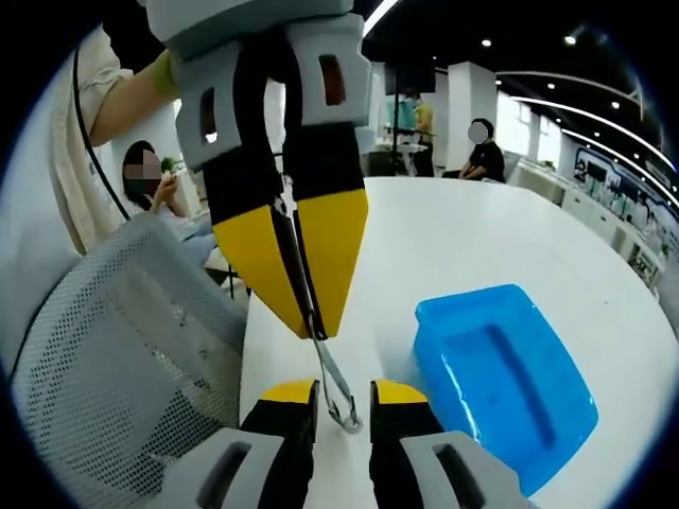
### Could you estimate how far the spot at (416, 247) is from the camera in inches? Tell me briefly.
Estimated at 13.2 inches.

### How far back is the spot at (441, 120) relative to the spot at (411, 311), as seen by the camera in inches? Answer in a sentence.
It's 119.8 inches deeper.

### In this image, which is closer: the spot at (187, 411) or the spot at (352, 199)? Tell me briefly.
the spot at (352, 199)

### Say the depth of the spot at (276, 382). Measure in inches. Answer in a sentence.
The spot at (276, 382) sits about 6.7 inches away.

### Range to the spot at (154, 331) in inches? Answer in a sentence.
It's 5.5 inches away.

